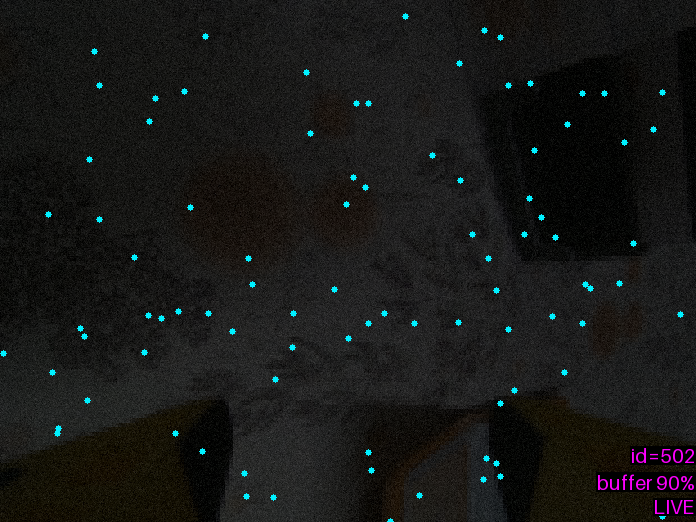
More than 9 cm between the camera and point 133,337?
yes
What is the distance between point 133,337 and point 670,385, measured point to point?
41.1 cm
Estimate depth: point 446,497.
18.6 cm
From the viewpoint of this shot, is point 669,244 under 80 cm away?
yes
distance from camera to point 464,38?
20.3 cm
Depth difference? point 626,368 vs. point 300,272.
14.8 cm
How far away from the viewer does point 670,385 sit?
35.3 cm
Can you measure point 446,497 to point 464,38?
21.3 cm
